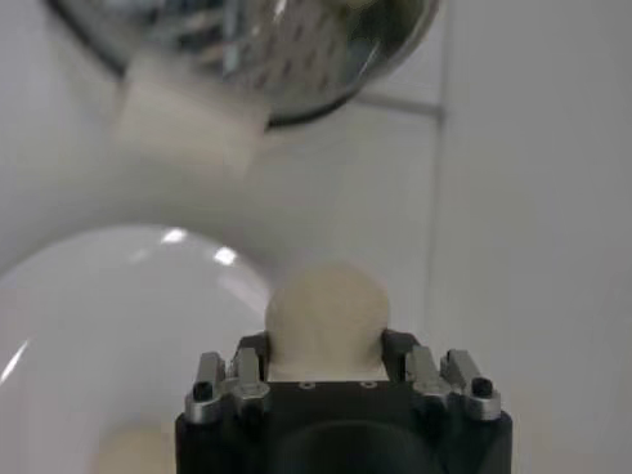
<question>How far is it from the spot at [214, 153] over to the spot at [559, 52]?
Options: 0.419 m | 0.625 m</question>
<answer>0.419 m</answer>
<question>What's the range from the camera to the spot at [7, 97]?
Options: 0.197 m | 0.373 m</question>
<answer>0.373 m</answer>
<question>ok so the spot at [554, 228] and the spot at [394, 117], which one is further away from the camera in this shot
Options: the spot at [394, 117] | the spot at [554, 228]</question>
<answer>the spot at [394, 117]</answer>
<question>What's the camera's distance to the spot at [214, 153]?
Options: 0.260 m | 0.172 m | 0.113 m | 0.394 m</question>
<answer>0.260 m</answer>
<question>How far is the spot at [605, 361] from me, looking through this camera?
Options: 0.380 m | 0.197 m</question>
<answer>0.380 m</answer>
